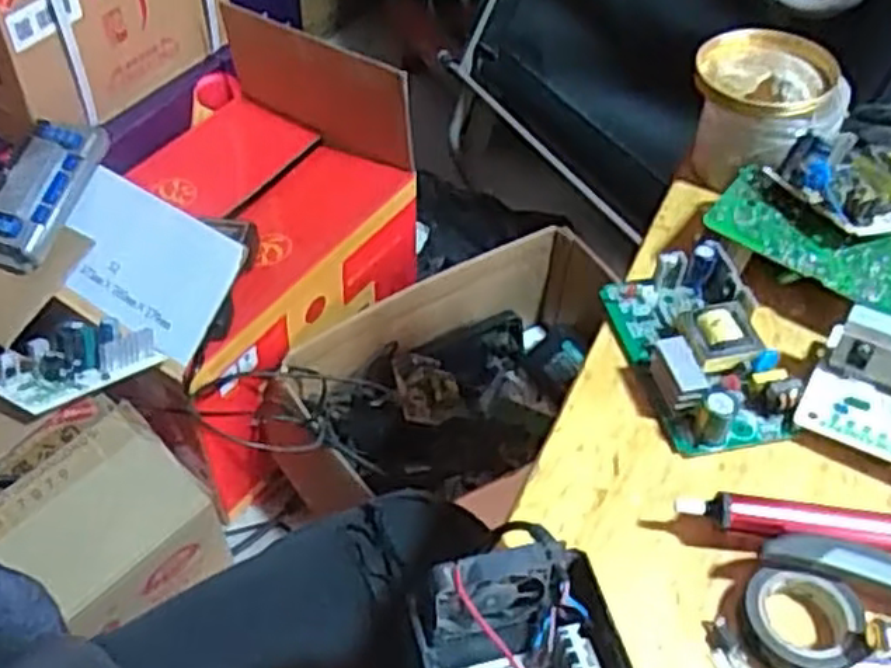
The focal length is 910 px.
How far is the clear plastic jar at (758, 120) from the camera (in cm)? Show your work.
Edge pixels: (700, 110), (848, 110)
Actual size ≈ 9.8 cm
Size in pixels = 848 - 700 = 148 px
Distance = focal length * actual size / size in pixels = 910 * 9.8 / 148 = 60.3 cm
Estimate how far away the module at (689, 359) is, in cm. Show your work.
Edge pixels: (660, 254), (760, 445)
Actual size ≈ 11.9 cm
Size in pixels = sqrt((760 - 660)^2 + (445 - 254)^2) = 216 px
Distance = focal length * actual size / size in pixels = 910 * 11.9 / 216 = 50.1 cm
